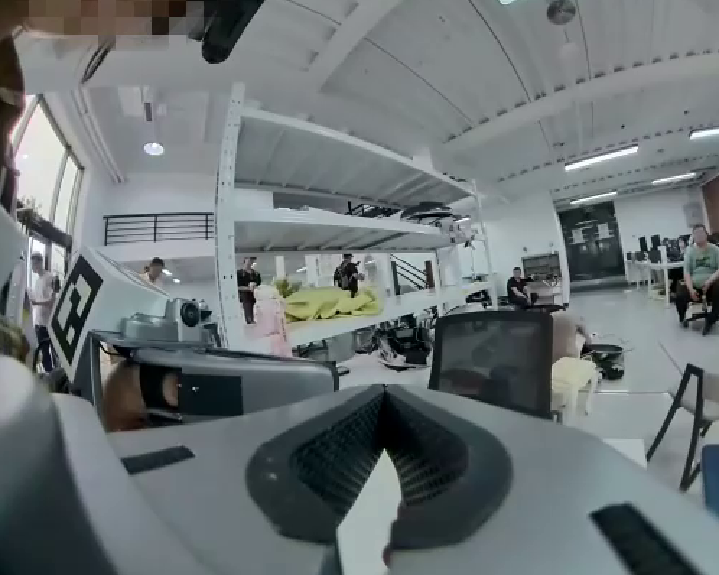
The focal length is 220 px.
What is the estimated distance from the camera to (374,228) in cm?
100.9

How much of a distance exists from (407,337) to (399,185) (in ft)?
3.714

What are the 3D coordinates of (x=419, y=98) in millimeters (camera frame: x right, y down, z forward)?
(563, -1907, 1717)

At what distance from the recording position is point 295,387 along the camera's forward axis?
150 mm

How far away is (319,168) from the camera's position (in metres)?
1.172

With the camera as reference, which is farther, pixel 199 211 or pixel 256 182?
pixel 199 211

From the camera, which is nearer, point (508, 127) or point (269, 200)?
point (508, 127)

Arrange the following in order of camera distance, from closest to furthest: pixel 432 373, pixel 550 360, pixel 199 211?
pixel 550 360 → pixel 432 373 → pixel 199 211

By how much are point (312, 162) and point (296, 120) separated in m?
0.319

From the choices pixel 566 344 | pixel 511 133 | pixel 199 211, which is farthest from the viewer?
pixel 199 211

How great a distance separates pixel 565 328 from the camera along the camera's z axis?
1.461 m

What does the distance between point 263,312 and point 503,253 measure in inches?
216.67

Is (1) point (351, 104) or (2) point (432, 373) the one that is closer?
(2) point (432, 373)

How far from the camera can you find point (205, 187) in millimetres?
5815

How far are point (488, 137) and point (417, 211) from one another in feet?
6.035

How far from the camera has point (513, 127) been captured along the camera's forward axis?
1.809 metres

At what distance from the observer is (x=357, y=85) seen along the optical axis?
1.544 m

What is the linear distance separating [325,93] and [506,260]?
503.5 centimetres

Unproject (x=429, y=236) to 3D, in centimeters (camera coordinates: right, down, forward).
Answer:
(44.5, -32.9, 132.2)

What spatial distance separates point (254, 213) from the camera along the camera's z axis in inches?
26.77

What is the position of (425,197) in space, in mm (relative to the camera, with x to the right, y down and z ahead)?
(576, -807, 1792)

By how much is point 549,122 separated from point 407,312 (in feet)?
10.436

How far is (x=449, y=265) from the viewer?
7.234 ft
